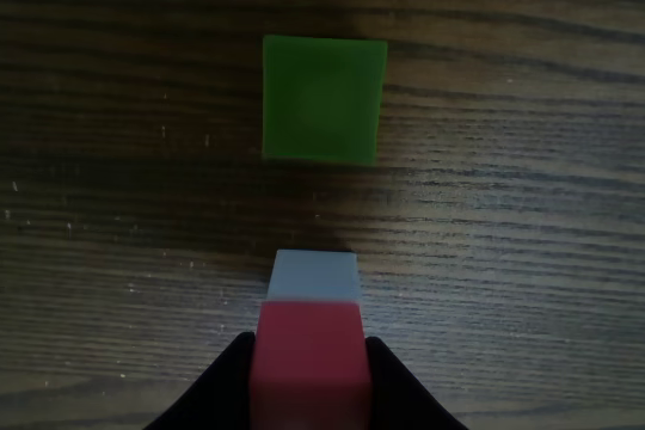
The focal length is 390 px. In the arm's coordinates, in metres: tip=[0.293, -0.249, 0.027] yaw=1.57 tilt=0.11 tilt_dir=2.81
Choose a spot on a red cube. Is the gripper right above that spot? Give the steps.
Red cube: pixel (306, 373)
Spot straight below the gripper: (308, 282)
Error right in the picture ≈ 0.001 m
Error up in the picture ≈ 0.012 m (measured in the arm's xy plane; from this camera angle, the point appears below the landing spot)
Picture right, in the arm's axes = (cos(yaw), sin(yaw)) = (cos(1.57), sin(1.57)) = (0.001, 1.000)
Picture up, in the arm's axes = (-sin(yaw), cos(yaw)) = (-1.000, 0.001)
Move = error right * picture right + error up * picture up = 0.001 * (0.001, 1.000) + 0.012 * (-1.000, 0.001) = (-0.012, 0.001) m
Target = tip + move = (0.293, -0.249) + (-0.012, 0.001) = (0.281, -0.248) m
Length of the move = sqrt((-0.012)^2 + 0.001^2) = 0.012 m
Lined up (within 0.02 m)? 0.012 < 0.02, so yes
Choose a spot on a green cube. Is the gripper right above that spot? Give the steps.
Green cube: pixel (323, 98)
Spot straight below the gripper: (308, 282)
Error right in the picture ≈ 0.004 m
Error up in the picture ≈ 0.062 m
Picture right, in the arm's axes = (cos(yaw), sin(yaw)) = (cos(1.57), sin(1.57)) = (0.001, 1.000)
Picture up, in the arm's axes = (-sin(yaw), cos(yaw)) = (-1.000, 0.001)
Move = error right * picture right + error up * picture up = 0.004 * (0.001, 1.000) + 0.062 * (-1.000, 0.001) = (-0.062, 0.004) m
Target = tip + move = (0.293, -0.249) + (-0.062, 0.004) = (0.231, -0.245) m
Length of the move = sqrt((-0.062)^2 + 0.004^2) = 0.062 m
Lined up (within 0.02 m)? 0.062 >= 0.02, so no
